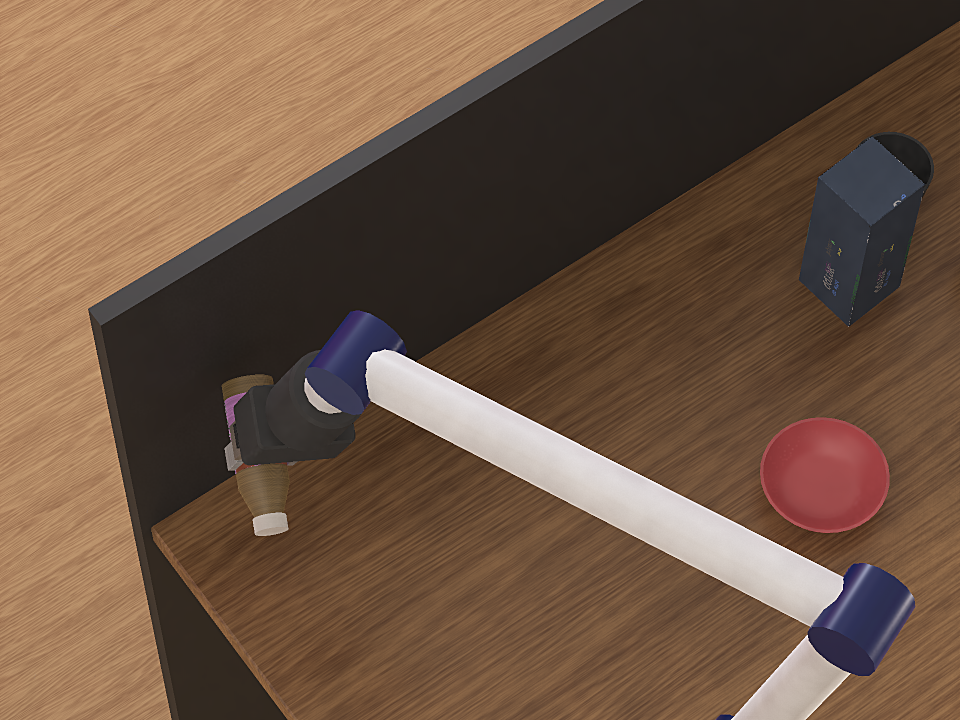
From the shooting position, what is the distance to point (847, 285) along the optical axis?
298.8cm

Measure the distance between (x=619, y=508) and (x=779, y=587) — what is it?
142mm

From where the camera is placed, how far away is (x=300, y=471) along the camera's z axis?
9.706 feet

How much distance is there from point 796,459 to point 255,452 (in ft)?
1.955

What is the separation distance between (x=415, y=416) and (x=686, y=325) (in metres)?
0.635

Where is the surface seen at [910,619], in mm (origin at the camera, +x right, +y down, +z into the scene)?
(400, 241, 2888)

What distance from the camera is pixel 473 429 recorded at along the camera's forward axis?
2435 mm

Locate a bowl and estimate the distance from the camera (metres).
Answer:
(824, 475), 2.956 metres

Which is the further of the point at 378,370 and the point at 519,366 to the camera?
the point at 519,366

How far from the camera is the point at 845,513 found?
9.629ft

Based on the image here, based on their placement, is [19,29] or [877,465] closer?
[877,465]

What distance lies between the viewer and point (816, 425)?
9.708ft

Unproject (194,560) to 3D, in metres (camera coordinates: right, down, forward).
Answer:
(-0.268, 0.188, 2.912)

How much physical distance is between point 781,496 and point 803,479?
31mm

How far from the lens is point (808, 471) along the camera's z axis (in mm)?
2958

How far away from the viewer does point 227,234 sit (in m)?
2.627

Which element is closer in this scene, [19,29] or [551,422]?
[551,422]

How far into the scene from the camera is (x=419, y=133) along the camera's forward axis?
2.679m
